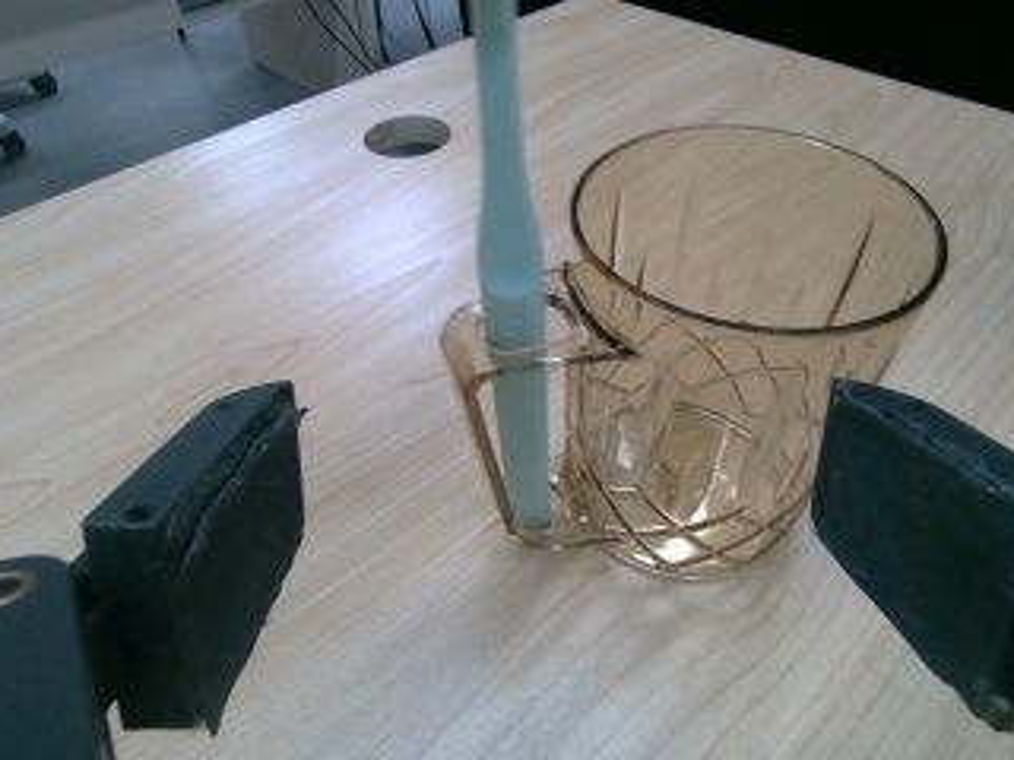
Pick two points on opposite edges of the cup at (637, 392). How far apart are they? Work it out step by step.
Actual size: about 12.7 cm
Endpoints: (545, 547), (793, 134)
Size in the image = sqrt((793 - 545)^2 + (547 - 134)^2) = 482 px
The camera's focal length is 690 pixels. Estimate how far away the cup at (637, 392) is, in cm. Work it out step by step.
Depth = focal length * actual size / size in the image = 690 * 12.7 / 482 = 18.2 cm
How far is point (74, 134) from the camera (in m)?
1.677
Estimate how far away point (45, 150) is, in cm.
163.1
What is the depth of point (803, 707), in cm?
17.0
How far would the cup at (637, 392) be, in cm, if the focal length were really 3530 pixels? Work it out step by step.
Depth = focal length * actual size / size in the image = 3530 * 12.7 / 482 = 93.0 cm
